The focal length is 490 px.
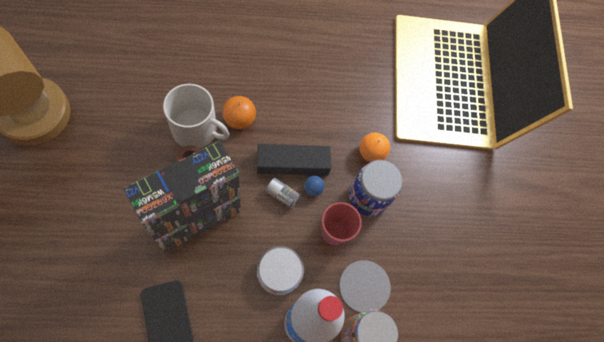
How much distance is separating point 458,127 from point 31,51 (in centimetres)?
92.0

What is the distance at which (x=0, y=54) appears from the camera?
78.6 cm

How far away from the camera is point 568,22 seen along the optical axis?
47.40 inches

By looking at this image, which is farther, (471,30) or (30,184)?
(471,30)

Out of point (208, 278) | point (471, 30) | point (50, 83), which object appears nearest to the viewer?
point (208, 278)

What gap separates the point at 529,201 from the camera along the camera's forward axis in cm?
101.9

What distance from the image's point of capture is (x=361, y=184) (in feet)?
2.914

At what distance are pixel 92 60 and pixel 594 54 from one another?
115.9 cm

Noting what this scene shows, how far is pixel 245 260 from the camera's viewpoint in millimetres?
915

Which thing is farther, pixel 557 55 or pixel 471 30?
pixel 471 30

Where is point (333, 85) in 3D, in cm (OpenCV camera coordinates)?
(7.0, -18.9, 107.1)

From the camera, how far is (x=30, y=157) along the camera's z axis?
3.098 ft

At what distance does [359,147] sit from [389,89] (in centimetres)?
16.1

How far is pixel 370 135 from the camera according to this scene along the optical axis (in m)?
0.980

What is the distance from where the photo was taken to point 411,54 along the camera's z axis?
3.632 ft

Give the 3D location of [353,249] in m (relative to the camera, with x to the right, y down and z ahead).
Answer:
(0.100, 0.151, 0.944)

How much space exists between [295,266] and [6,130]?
603 millimetres

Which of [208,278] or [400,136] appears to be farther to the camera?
[400,136]

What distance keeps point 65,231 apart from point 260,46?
1.812 ft

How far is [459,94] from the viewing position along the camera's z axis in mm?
1082

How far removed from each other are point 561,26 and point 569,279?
0.624 metres

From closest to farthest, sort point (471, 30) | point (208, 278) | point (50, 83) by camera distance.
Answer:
point (208, 278), point (50, 83), point (471, 30)

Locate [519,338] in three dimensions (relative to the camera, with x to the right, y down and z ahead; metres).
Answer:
(0.409, 0.314, 0.916)
